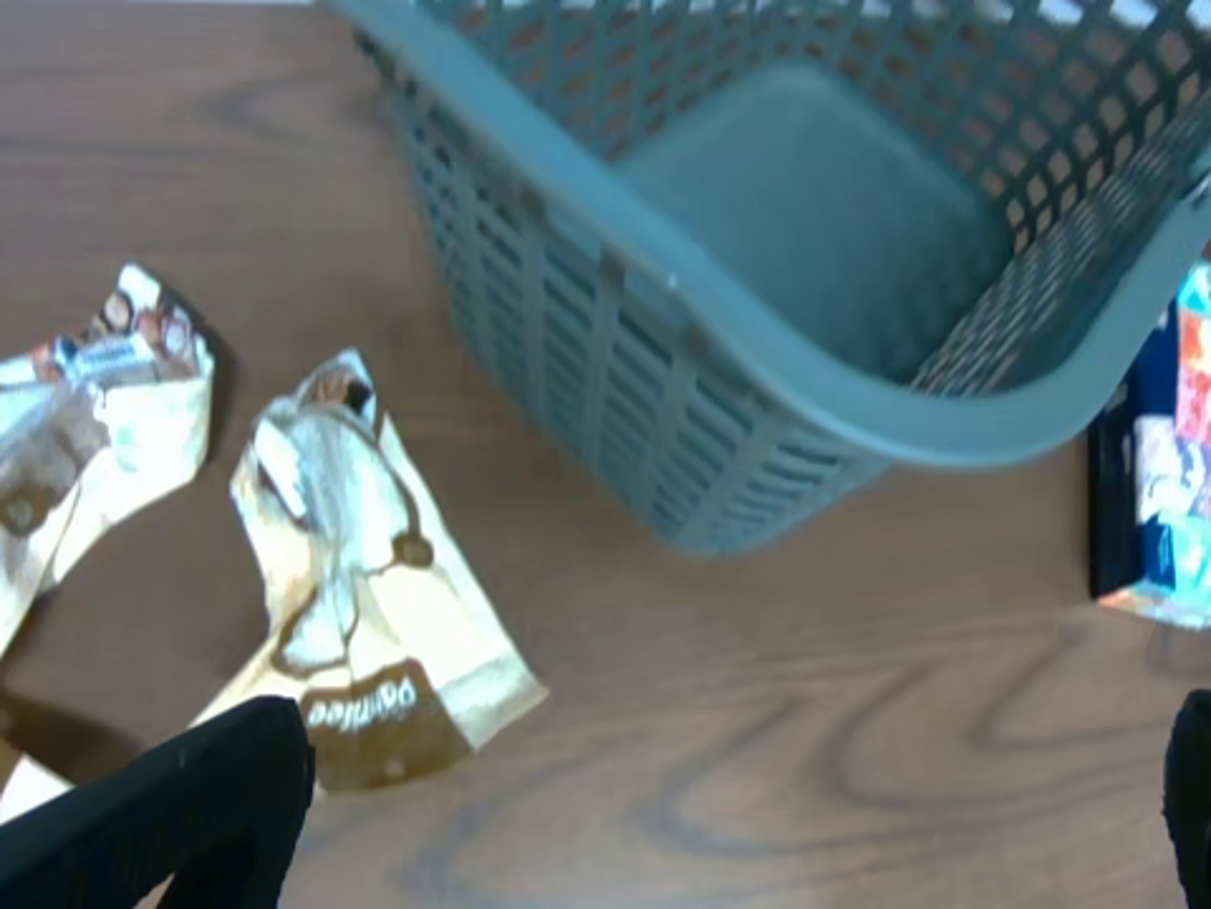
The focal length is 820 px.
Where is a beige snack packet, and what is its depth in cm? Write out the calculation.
Position in the image: (392, 657)
Endpoints: (238, 468), (410, 780)
Apparent size = √((410 − 238)² + (780 − 468)²) = 356 px
Physical size ≈ 17.2 cm
Distance = focal length × physical size ÷ apparent size = 820 × 17.2 ÷ 356 = 39.6 cm
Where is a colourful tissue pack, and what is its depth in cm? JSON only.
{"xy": [1171, 556], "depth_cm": 48.1}
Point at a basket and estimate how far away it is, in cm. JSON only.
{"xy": [823, 223], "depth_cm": 56.0}
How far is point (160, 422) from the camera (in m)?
0.384
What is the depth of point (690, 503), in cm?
37.2
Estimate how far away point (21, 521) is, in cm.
37.2
